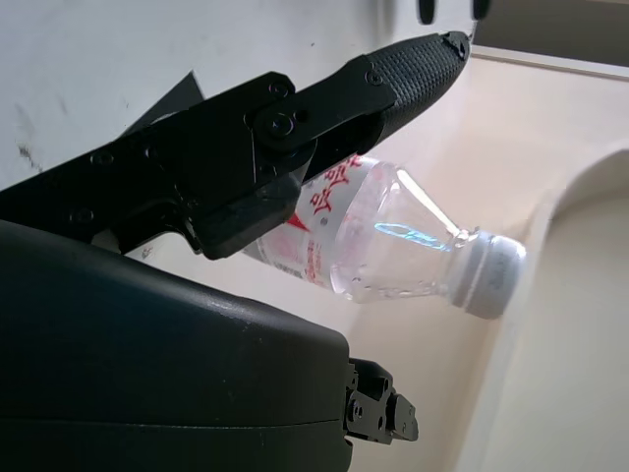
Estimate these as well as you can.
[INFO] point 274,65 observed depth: 10.0 in
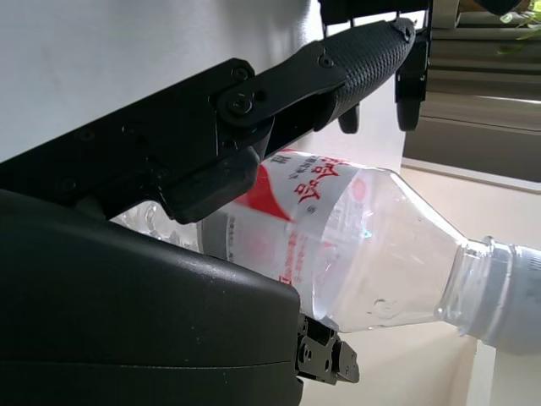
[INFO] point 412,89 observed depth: 10.2 in
